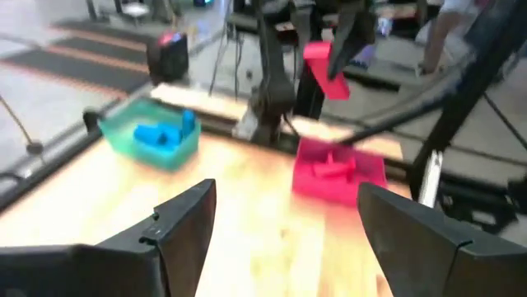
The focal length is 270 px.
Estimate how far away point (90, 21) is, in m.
3.891
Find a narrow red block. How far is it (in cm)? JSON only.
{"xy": [335, 89], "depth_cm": 28.6}
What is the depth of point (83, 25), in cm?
370.9
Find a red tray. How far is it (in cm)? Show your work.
Location: (328, 181)
Opposite edges: (295, 164), (386, 185)
Size in pixels = √((386 - 295)² + (185 - 164)²) = 93 px
Actual size ≈ 19.0 cm
Depth = focal length × actual size / size in pixels = 270 × 19.0 / 93 = 55.2 cm
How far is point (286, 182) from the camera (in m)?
0.597
